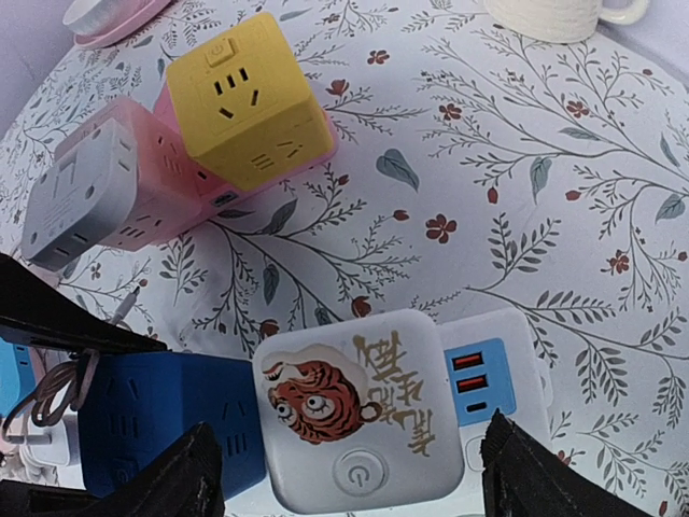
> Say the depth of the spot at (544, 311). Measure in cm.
17.1 cm.
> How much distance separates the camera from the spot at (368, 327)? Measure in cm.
10.0 cm.
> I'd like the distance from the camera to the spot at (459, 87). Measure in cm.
22.1 cm.
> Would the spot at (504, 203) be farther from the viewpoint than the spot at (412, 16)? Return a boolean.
False
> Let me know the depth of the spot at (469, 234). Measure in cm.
19.2 cm.
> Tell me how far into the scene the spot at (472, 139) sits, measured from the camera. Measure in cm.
20.8 cm.
